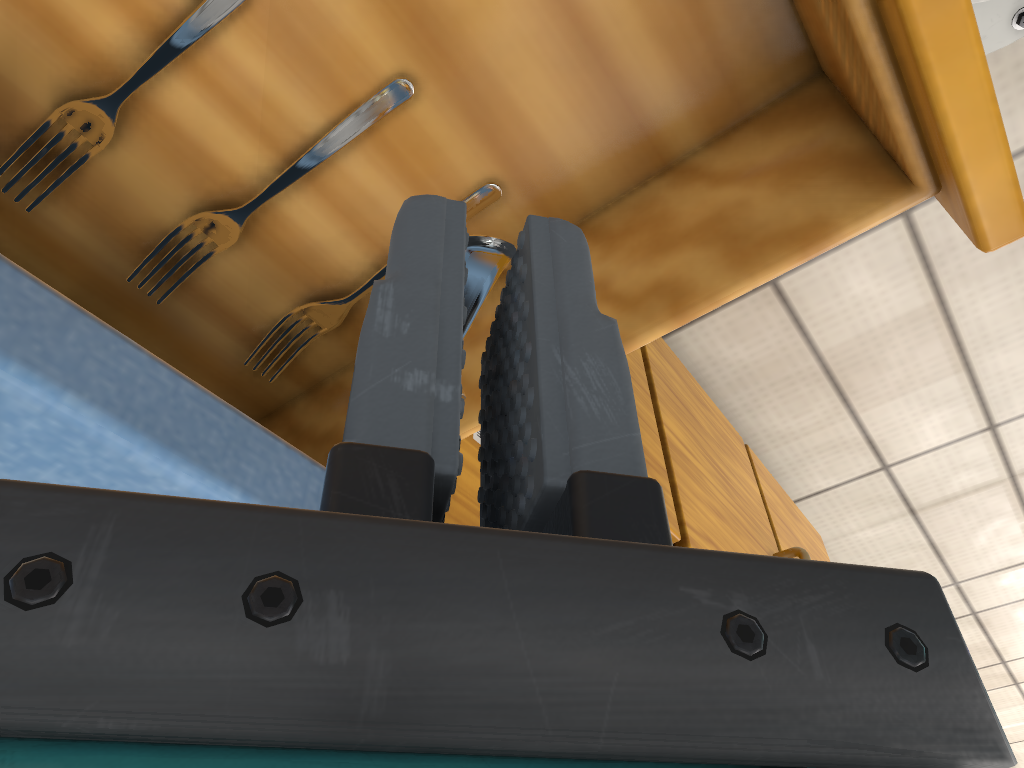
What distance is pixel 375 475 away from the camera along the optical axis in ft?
0.25

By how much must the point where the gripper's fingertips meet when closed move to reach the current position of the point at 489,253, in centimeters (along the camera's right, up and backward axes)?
(0.3, 0.5, 1.1)

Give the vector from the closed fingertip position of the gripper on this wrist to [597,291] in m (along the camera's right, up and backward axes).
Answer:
(0.049, 0.029, -0.226)

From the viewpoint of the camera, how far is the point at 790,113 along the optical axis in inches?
13.49

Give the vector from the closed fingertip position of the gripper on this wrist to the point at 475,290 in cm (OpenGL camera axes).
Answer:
(0.0, 0.1, -0.9)

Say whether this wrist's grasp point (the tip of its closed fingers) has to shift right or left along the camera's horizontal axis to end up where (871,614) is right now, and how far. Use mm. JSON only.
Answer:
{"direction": "right", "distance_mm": 43}

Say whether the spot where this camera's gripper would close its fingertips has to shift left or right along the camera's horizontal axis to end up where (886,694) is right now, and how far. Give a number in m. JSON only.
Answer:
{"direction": "right", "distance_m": 0.042}

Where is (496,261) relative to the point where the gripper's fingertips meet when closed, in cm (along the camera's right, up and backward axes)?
(0.4, 0.4, 0.6)

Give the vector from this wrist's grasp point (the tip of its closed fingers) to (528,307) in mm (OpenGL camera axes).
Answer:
(9, -5, 25)

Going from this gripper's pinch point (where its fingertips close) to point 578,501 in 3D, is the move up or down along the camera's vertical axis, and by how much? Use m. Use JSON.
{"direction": "down", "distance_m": 0.030}

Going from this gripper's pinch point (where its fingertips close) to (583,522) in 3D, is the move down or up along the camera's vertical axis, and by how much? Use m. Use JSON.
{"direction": "down", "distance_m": 0.032}

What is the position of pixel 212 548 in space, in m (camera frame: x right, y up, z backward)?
(-0.026, -0.014, -0.062)

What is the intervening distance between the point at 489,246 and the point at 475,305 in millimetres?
31

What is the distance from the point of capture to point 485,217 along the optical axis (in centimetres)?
40.0

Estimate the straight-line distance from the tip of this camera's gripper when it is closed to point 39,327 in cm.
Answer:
18.6

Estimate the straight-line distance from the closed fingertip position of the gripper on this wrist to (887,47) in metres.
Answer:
0.19

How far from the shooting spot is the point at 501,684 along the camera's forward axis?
0.06m

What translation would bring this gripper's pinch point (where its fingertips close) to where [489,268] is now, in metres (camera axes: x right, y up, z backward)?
(0.003, 0.004, 0.002)
